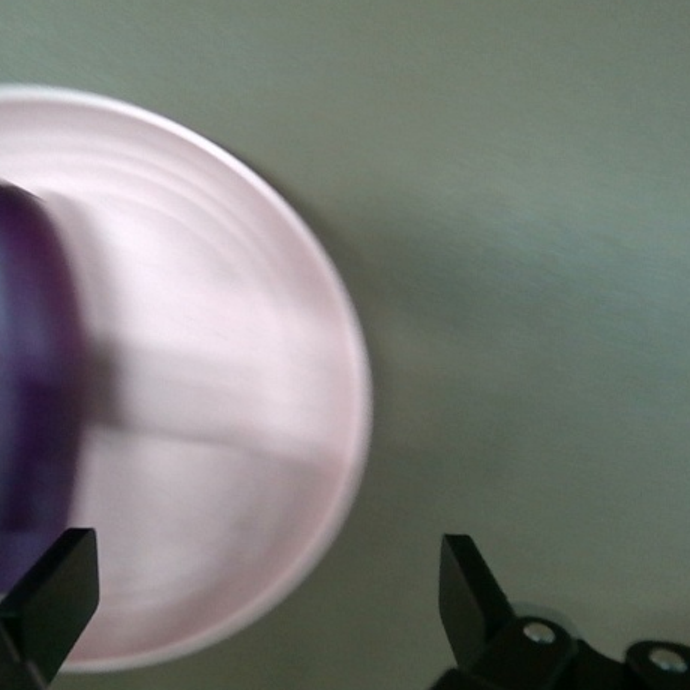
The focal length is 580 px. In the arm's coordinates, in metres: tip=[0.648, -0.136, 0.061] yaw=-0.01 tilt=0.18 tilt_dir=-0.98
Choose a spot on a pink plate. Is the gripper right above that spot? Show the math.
Pink plate: at (213, 477)
Where the gripper would land: (264, 484)
Gap right in the picture ≈ -0.018 m
Gap up in the picture ≈ 0.002 m
Picture right, in the arm's axes = (cos(yaw), sin(yaw)) = (cos(-0.01), sin(-0.01)) = (1.000, -0.010)
Picture up, in the arm's axes = (-sin(yaw), cos(yaw)) = (0.010, 1.000)
Move = gap right · picture right + gap up · picture up = -0.018 · (1.000, -0.010) + 0.002 · (0.010, 1.000) = (-0.018, 0.002) m
New position = tip + move = (0.648, -0.136) + (-0.018, 0.002) = (0.630, -0.134) m
Distance to move = √((-0.018)² + 0.002²) = 0.018 m
Lined up (within 0.02 m)? 0.018 < 0.02, so yes
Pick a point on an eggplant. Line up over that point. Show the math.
Eggplant: at (9, 393)
Where the gripper would land: (264, 484)
Gap right in the picture ≈ -0.070 m
Gap up in the picture ≈ 0.050 m
Picture right, in the arm's axes = (cos(yaw), sin(yaw)) = (cos(-0.01), sin(-0.01)) = (1.000, -0.010)
Picture up, in the arm's axes = (-sin(yaw), cos(yaw)) = (0.010, 1.000)
Move = gap right · picture right + gap up · picture up = -0.070 · (1.000, -0.010) + 0.050 · (0.010, 1.000) = (-0.070, 0.051) m
New position = tip + move = (0.648, -0.136) + (-0.070, 0.051) = (0.578, -0.085) m
Distance to move = √((-0.070)² + 0.051²) = 0.087 m
Lined up to begin with (within 0.02 m)? 0.087 ≥ 0.02, so no
